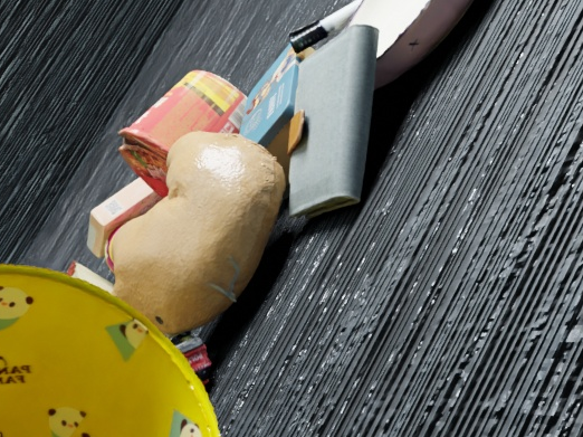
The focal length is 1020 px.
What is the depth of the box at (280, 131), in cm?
92.8
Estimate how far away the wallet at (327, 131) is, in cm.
77.0
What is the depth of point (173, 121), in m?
1.032
